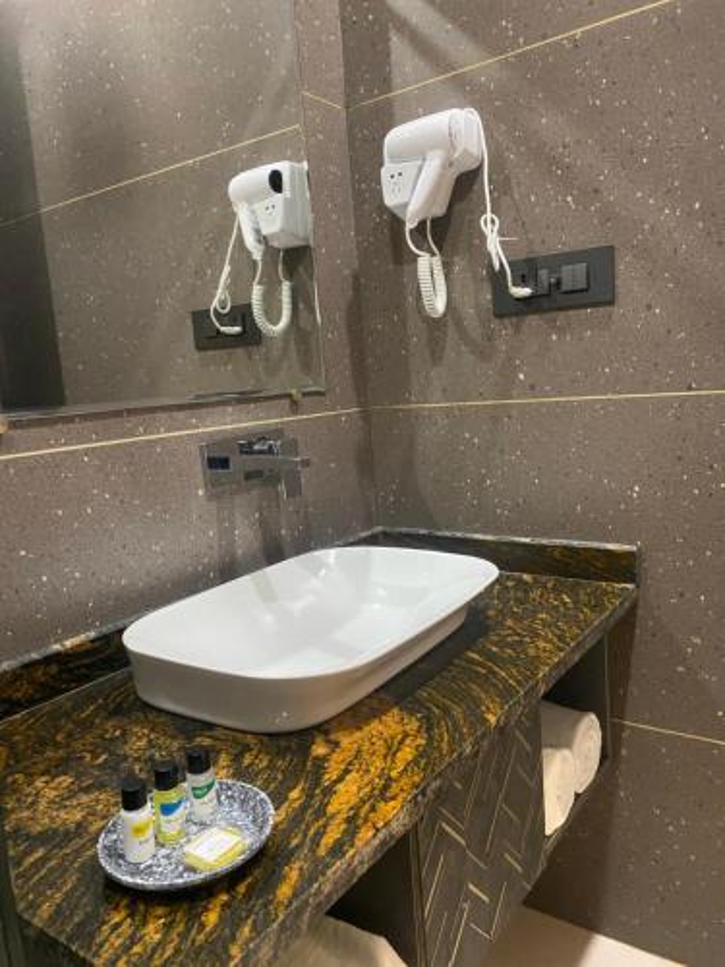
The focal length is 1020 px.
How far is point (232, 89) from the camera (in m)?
1.627
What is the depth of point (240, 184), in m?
1.624
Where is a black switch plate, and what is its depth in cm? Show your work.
Pixel: (557, 277)
Edge pixels: (493, 296), (613, 269)
Apparent span = sqrt((613 - 493)^2 + (296 - 269)^2) = 123 px
True span ≈ 18.8 cm
Distance = focal length * true span / apparent span = 1020 * 18.8 / 123 = 155.9 cm
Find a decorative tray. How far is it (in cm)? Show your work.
Pixel: (171, 857)
Edge pixels: (109, 875), (273, 809)
Apparent span = sqrt((273 - 109)^2 + (875 - 809)^2) = 177 px
True span ≈ 17.6 cm
Distance = focal length * true span / apparent span = 1020 * 17.6 / 177 = 101.4 cm
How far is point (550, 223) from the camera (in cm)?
157.8
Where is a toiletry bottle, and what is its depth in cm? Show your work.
Pixel: (136, 820)
Edge pixels: (132, 776), (140, 861)
Apparent span = sqrt((140 - 132)^2 + (861 - 776)^2) = 85 px
True span ≈ 8.4 cm
Distance = focal length * true span / apparent span = 1020 * 8.4 / 85 = 100.8 cm
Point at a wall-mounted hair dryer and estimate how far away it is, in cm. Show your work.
Pixel: (432, 190)
Edge pixels: (428, 115), (439, 318)
Apparent span = sqrt((439 - 428)^2 + (318 - 115)^2) = 203 px
True span ≈ 32.5 cm
Distance = focal length * true span / apparent span = 1020 * 32.5 / 203 = 163.3 cm
